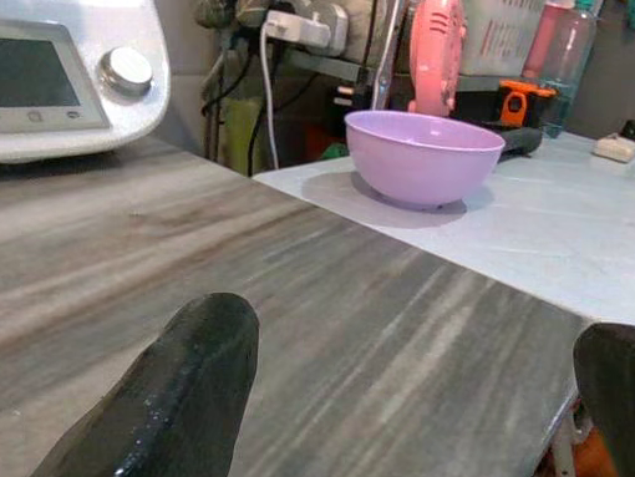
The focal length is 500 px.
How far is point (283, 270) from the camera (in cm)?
30.7
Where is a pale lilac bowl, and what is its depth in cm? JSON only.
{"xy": [420, 158], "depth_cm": 40.3}
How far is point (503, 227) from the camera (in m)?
0.450
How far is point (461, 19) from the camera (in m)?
0.600
